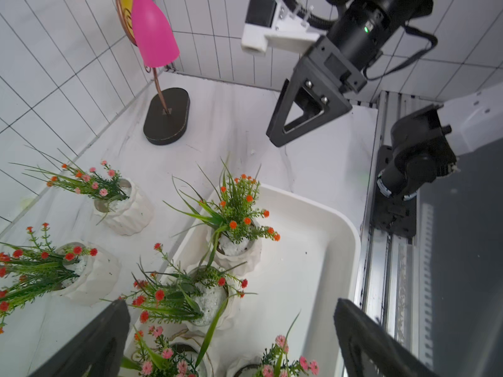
The camera sees the sixth potted gypsophila at <123, 204> at a depth of 38.2 cm.
To be in line with the sixth potted gypsophila at <123, 204>, the fingertips should slide 18.7 cm to the left.
